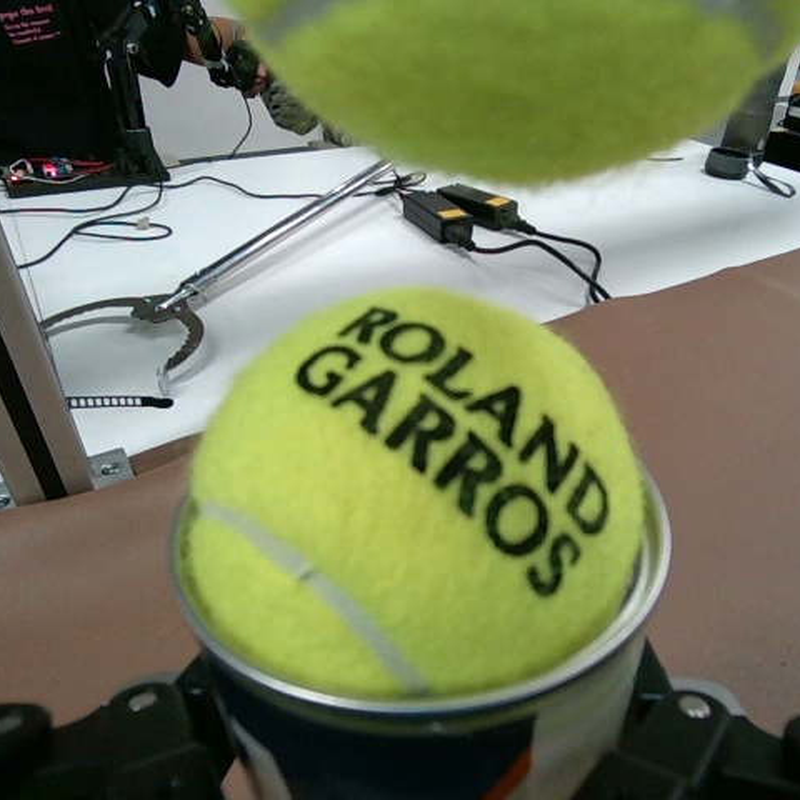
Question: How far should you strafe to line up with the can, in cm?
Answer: right by 1.7

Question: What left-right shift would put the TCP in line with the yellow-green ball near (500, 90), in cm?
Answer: right by 1.3

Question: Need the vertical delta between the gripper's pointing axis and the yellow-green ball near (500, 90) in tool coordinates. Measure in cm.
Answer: up by 10.8

